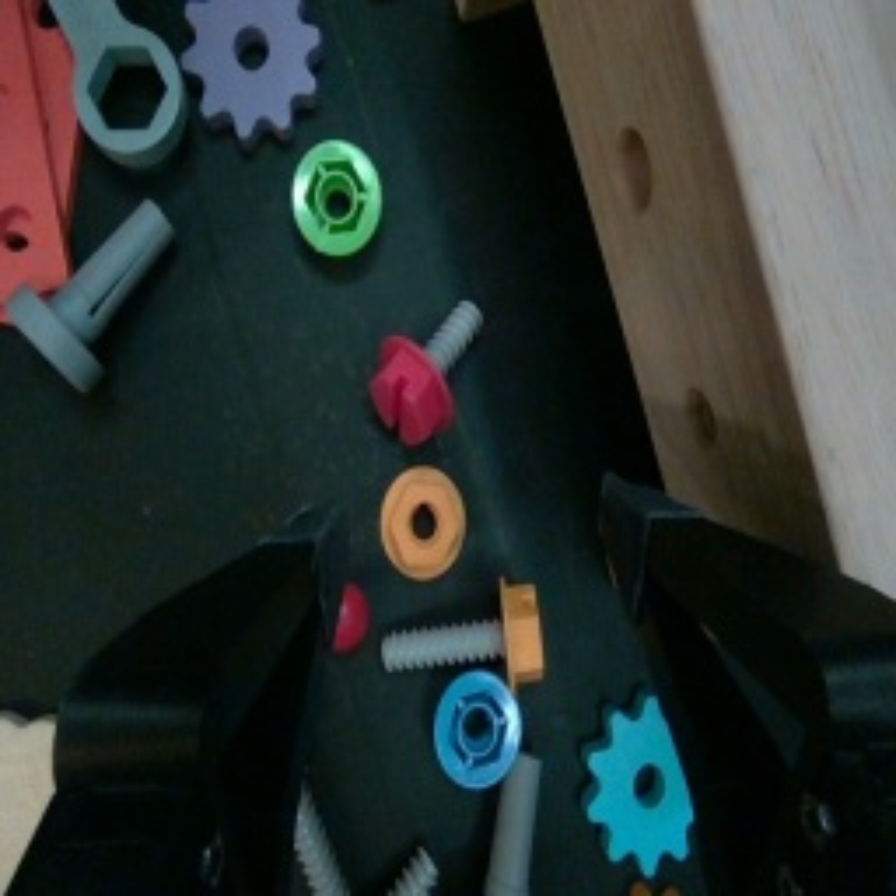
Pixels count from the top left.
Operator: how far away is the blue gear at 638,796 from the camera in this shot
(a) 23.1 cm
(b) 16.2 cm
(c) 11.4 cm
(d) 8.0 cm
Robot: a
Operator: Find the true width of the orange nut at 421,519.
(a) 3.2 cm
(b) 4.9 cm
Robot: a
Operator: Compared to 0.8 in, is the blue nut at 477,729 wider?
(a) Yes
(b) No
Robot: a
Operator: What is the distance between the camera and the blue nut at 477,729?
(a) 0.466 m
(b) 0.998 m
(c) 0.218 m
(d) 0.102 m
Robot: c
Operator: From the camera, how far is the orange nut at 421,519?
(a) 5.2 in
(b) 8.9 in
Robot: b
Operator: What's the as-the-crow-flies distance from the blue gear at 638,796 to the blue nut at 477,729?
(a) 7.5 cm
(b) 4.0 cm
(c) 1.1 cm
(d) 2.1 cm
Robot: a
